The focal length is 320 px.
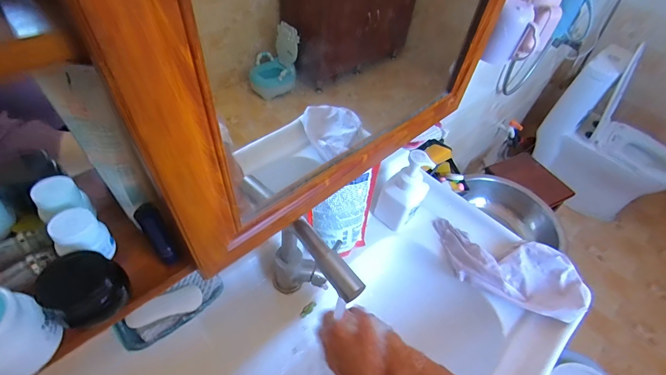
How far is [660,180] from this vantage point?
157.0 centimetres

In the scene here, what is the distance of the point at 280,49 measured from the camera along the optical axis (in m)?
2.356

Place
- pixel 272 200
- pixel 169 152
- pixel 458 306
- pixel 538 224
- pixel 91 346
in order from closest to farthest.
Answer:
pixel 169 152, pixel 272 200, pixel 91 346, pixel 458 306, pixel 538 224

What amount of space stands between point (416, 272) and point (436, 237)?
0.086m

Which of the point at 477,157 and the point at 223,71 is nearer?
the point at 477,157

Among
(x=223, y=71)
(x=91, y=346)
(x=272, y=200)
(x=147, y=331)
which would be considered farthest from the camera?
(x=223, y=71)

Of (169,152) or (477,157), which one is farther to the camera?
(477,157)

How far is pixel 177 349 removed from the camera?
0.494m

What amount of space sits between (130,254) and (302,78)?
225.3cm

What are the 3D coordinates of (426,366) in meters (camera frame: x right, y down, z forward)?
(0.118, 0.227, 0.410)

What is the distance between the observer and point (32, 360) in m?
0.241

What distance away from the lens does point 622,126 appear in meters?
1.756

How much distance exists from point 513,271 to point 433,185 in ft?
0.774

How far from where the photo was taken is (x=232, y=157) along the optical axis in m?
0.611

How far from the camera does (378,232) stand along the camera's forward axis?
27.44 inches

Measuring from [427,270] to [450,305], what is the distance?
0.076 meters

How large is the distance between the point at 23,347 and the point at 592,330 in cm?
182.9

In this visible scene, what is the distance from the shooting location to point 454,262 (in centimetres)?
64.3

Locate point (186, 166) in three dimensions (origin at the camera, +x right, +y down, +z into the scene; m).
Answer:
(-0.096, -0.014, 0.214)

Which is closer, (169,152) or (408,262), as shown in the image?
(169,152)

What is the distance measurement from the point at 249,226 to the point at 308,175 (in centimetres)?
8.2

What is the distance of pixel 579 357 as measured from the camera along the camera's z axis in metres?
1.064

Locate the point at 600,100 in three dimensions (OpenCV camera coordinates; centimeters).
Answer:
(140.0, -45.5, 169.7)
